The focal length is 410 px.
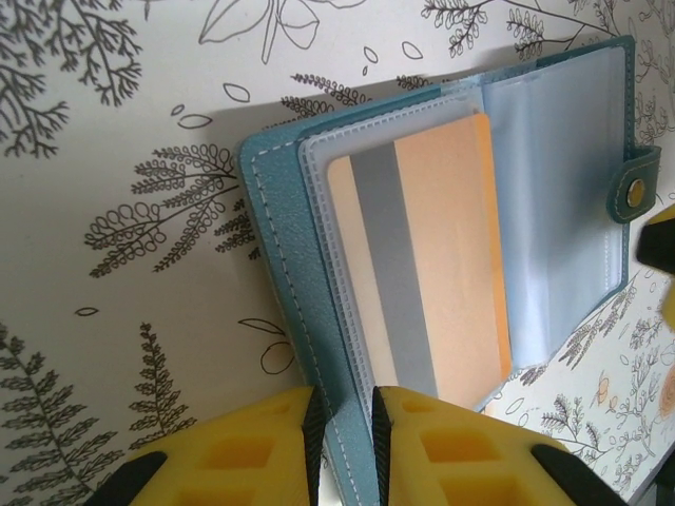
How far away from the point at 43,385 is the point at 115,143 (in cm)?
4.4

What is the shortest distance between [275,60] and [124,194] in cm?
4.0

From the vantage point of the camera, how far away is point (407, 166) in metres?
0.093

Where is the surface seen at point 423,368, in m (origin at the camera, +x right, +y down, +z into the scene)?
(0.021, 0.030, 0.107)

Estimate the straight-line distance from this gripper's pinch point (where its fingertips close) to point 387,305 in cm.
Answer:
2.4

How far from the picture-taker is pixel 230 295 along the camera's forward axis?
0.285 feet

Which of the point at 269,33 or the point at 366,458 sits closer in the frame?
the point at 269,33

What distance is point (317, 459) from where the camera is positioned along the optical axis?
3.25 inches

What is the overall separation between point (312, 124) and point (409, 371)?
64mm

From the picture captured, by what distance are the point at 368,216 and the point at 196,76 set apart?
0.142 feet

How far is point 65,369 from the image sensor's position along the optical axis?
2.83 inches

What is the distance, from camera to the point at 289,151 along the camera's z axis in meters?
0.078

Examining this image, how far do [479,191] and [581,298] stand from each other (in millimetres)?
80

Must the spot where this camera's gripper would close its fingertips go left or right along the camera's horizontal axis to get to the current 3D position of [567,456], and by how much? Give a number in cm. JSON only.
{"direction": "right", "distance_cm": 3.1}

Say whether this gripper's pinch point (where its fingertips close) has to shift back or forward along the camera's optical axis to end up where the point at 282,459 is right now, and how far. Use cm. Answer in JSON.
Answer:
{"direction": "back", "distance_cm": 3.3}

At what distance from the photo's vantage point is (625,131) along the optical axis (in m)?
0.154

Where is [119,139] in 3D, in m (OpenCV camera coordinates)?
(-0.038, -0.020, 0.071)

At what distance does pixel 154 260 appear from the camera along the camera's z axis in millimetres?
77

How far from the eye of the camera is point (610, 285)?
0.558 ft

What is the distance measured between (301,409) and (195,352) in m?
0.025

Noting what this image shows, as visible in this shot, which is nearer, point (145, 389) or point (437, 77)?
point (145, 389)

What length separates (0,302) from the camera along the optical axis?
2.57 inches

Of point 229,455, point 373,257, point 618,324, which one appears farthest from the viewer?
point 618,324

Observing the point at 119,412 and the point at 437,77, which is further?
the point at 437,77

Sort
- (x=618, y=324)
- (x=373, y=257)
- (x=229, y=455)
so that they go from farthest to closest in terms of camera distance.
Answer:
1. (x=618, y=324)
2. (x=373, y=257)
3. (x=229, y=455)

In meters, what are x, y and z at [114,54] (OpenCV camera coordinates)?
(-0.038, -0.033, 0.068)

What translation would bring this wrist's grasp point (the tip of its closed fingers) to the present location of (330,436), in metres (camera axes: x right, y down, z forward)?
(-0.004, 0.010, 0.004)
